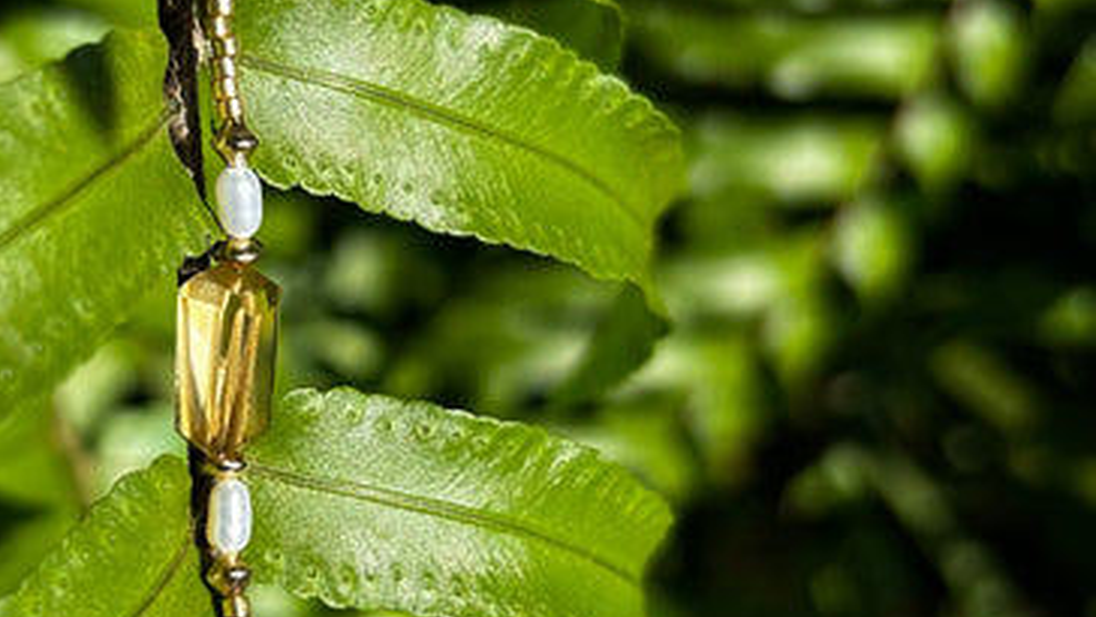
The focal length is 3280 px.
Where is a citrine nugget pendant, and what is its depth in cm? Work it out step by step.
Pixel: (224, 356)
Edges: (218, 461), (233, 260)
Apparent span = √((233 − 218)² + (461 − 260)²) = 202 px
Real span ≈ 1.4 cm
Distance = focal length × real span ÷ apparent span = 3280 × 1.4 ÷ 202 = 22.7 cm
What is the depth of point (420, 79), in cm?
23.4
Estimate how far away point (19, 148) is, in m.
0.219
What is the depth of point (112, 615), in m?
0.221
